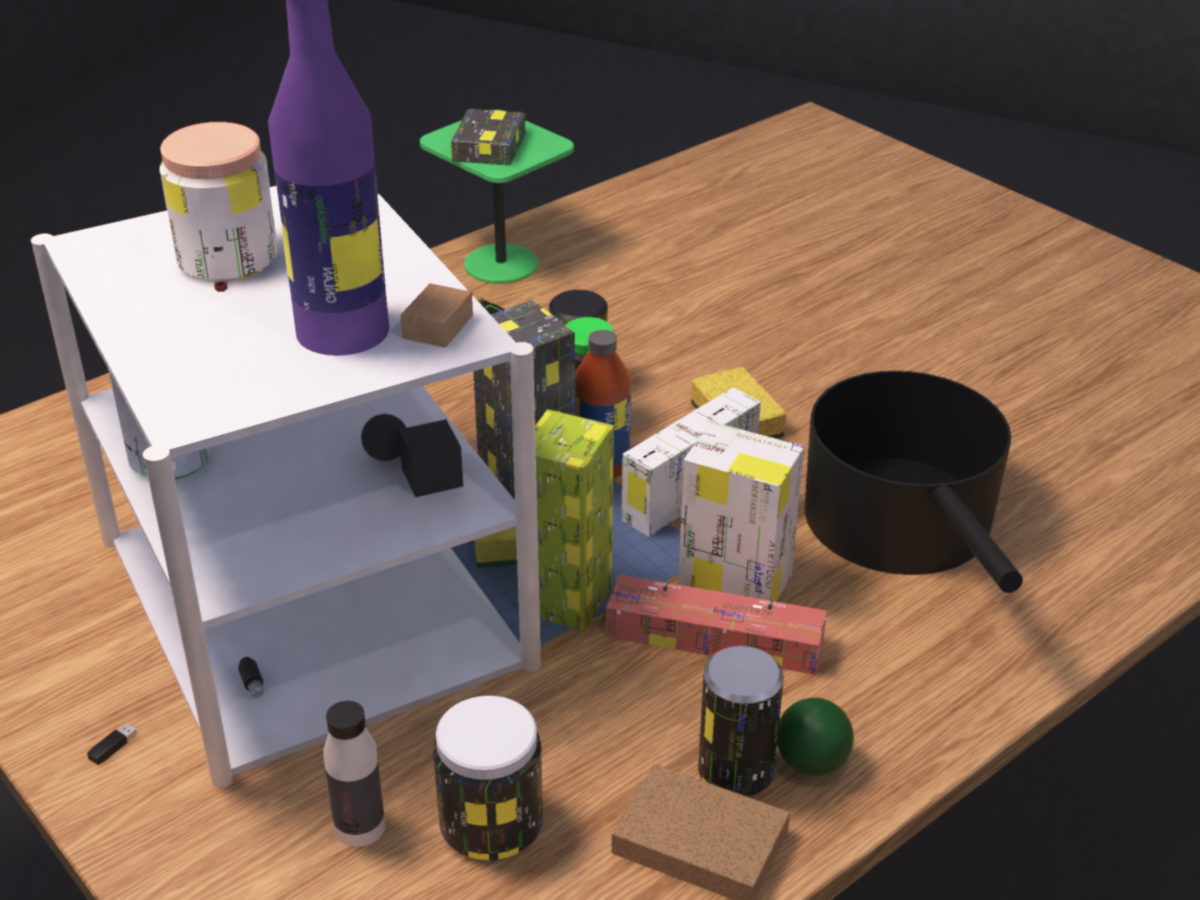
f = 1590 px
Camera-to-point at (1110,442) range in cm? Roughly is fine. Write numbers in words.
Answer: one hundred seventy-seven centimetres
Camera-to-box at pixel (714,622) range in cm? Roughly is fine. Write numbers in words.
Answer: one hundred forty-seven centimetres
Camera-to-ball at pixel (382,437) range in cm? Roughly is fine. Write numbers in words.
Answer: one hundred forty-one centimetres
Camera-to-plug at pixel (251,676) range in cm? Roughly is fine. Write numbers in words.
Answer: one hundred forty-three centimetres
